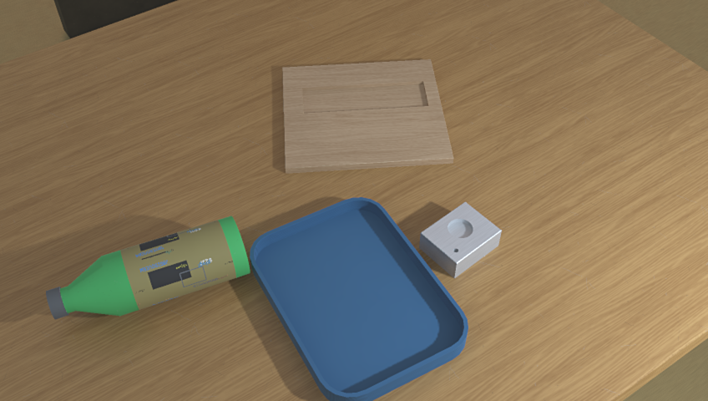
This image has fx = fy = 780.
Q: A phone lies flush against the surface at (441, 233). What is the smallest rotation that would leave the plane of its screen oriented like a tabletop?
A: about 0 degrees
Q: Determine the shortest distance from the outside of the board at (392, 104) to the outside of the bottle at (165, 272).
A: about 4.6 inches
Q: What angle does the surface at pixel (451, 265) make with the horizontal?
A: about 89 degrees
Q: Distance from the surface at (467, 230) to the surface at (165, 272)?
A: about 12.6 inches
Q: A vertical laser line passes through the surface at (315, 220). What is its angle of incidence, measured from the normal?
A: about 88 degrees
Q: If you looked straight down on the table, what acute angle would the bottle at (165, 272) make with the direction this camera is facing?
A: about 68 degrees
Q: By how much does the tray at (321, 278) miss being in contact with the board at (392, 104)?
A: about 2.5 inches
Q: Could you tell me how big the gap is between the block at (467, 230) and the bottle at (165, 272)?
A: about 7.3 inches
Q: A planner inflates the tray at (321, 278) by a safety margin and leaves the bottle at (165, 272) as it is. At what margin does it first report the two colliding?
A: about 0.2 inches
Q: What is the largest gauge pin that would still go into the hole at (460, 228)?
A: about 1.1 inches
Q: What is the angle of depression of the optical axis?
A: about 48 degrees
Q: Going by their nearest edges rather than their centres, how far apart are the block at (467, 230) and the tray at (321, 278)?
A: about 0.5 inches
